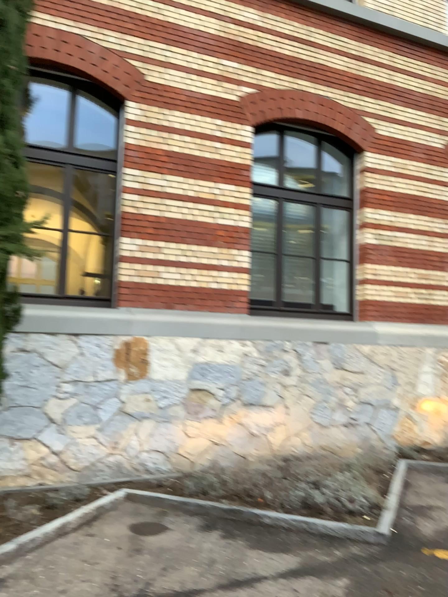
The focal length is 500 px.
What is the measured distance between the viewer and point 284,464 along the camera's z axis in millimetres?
4711

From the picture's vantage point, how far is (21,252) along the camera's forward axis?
358 centimetres

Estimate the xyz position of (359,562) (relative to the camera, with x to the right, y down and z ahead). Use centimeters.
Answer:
(90, 178, 327)

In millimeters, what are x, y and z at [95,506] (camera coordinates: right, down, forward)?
(-1085, 1824, 4242)

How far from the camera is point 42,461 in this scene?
15.7ft

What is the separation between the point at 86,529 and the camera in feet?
12.7

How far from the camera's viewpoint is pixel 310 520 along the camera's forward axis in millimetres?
3912

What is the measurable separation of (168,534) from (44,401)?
190 centimetres

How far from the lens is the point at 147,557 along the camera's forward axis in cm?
335

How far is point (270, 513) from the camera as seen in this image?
157 inches

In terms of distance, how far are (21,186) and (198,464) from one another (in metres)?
2.98

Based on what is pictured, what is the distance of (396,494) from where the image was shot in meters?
4.34

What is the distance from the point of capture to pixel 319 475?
4.50m

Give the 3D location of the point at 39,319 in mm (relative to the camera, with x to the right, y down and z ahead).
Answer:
(-1832, 274, 4973)
